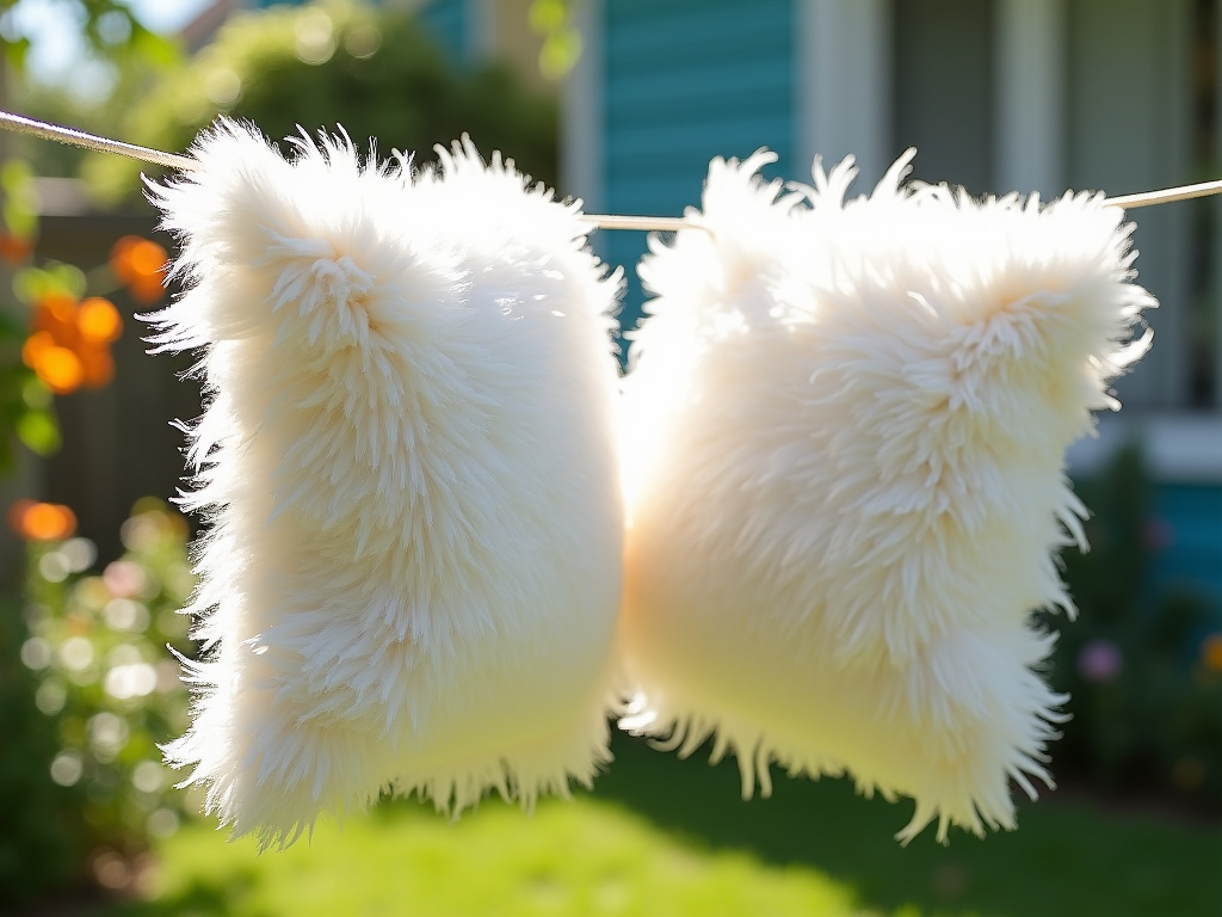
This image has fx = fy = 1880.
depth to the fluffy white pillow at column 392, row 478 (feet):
4
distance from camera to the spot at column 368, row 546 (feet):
4
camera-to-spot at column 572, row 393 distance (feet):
4
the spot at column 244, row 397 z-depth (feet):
4
